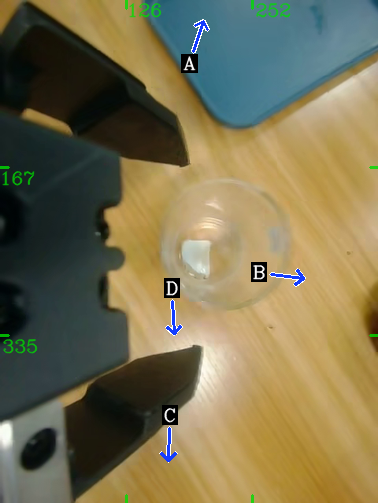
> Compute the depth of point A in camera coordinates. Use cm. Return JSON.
{"value_cm": 22.0}
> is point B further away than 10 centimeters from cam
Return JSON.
{"value": true}
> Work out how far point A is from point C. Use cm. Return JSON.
{"value_cm": 40.8}
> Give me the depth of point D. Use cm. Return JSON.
{"value_cm": 20.8}
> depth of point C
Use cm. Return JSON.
{"value_cm": 20.3}
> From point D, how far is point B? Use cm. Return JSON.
{"value_cm": 12.6}
